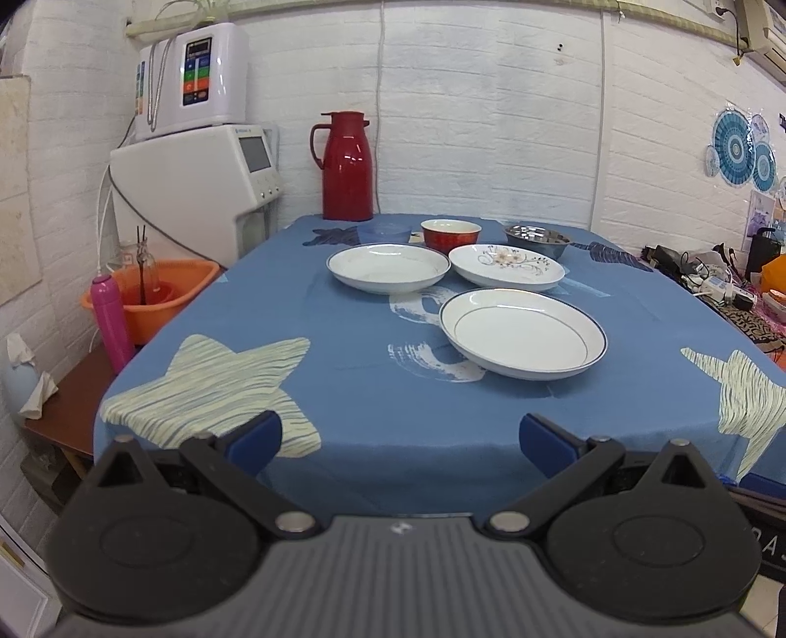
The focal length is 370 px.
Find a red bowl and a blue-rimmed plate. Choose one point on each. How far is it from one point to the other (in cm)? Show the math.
Red bowl: pixel (451, 235), depth ≈ 60.6 cm
Blue-rimmed plate: pixel (523, 332), depth ≈ 39.8 cm
Gap across the image ≈ 17.0 cm
Depth gap = 60.6 − 39.8 = 20.8 cm
Distance = √(gap across the image² + depth gap²) = √(17.0² + 20.8²) = 26.9 cm
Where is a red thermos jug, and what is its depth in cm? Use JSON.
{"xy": [348, 167], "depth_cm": 87.7}
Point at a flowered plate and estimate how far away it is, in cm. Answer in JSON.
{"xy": [506, 265], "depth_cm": 60.8}
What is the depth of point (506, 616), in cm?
3.8
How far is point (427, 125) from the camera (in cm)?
92.8
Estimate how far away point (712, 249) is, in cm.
107.2
